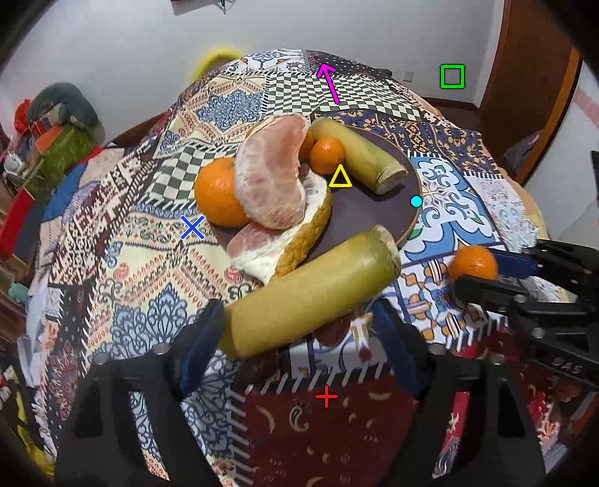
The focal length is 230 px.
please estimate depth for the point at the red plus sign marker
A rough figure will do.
11 centimetres
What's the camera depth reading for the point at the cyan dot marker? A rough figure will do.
17 centimetres
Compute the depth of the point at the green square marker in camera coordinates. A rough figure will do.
120 centimetres
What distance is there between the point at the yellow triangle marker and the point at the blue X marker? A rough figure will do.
15 centimetres
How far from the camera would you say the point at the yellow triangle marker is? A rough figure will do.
22 centimetres
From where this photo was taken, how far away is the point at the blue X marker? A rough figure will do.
19 centimetres
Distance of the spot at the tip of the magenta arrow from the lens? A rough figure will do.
42 centimetres
